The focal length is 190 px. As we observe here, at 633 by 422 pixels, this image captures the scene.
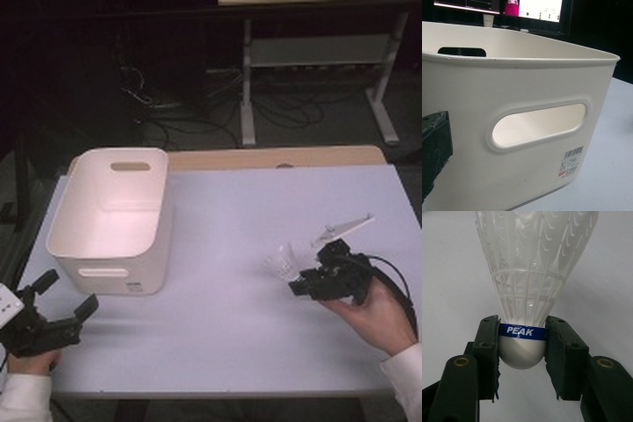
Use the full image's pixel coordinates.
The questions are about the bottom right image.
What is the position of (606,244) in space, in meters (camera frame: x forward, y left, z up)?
(0.200, -0.077, 0.072)

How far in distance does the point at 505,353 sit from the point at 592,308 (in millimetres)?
118

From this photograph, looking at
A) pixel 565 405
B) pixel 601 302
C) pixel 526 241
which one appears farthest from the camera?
pixel 601 302

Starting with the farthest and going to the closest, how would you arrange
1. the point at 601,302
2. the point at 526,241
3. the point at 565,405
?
the point at 601,302 → the point at 565,405 → the point at 526,241

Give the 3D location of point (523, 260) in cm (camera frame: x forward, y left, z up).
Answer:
(6.9, 0.2, 2.0)

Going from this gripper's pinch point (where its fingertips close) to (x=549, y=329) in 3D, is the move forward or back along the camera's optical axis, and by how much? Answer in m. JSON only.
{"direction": "back", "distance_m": 0.028}

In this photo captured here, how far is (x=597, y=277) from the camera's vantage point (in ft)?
0.618

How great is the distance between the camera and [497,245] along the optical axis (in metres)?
0.069

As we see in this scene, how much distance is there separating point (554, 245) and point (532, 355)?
0.147 feet

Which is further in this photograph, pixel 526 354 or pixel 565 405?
pixel 565 405

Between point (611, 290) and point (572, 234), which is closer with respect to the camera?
point (572, 234)

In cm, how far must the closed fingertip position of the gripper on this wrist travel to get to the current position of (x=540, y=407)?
7.8

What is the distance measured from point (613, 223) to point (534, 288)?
181mm

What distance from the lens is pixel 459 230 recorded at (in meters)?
0.224

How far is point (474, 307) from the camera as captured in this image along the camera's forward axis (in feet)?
0.614

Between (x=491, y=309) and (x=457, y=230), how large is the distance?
11.8 cm

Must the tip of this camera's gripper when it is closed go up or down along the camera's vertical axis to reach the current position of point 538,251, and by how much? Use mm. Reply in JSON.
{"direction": "up", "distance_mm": 31}

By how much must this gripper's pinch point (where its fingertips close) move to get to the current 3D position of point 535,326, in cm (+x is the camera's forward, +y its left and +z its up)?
(-3.1, -0.9, 0.4)

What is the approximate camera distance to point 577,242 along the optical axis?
0.231 feet

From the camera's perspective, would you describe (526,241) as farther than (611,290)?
No

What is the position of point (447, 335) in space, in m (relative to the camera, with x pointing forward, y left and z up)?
(0.179, 0.078, -0.019)

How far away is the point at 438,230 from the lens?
0.744ft

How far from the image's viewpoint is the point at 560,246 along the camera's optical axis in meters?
0.068

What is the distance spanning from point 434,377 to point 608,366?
0.155 metres

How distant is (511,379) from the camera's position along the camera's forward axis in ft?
0.534

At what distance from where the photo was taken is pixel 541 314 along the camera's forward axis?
79mm

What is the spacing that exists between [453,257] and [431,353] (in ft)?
0.365
